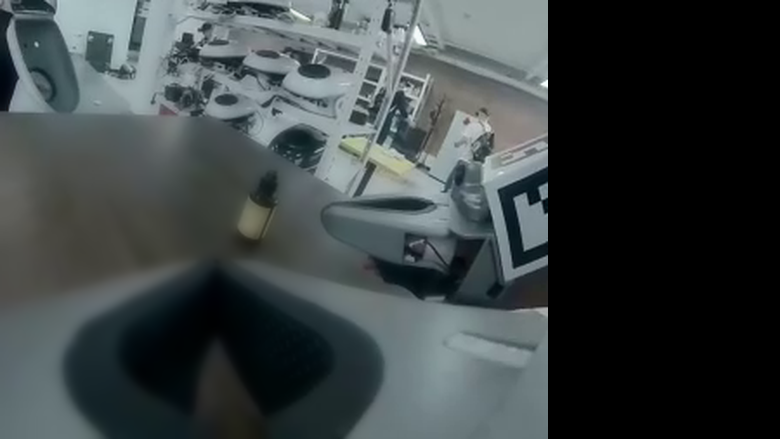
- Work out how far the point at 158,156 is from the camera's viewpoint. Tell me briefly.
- About 36.2 cm from the camera.
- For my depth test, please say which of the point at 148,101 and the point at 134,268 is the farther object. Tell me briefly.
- The more distant is the point at 148,101.
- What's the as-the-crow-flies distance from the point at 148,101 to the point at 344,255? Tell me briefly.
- It comes to 247.9 cm.
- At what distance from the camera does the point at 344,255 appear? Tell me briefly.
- 33.2 cm or so.
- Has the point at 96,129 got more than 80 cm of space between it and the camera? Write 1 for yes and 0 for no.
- 0
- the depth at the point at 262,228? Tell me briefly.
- Estimated at 28.2 cm.
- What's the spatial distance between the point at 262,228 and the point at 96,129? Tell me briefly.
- Just about 32.2 cm.
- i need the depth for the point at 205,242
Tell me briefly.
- Roughly 26.3 cm from the viewpoint.
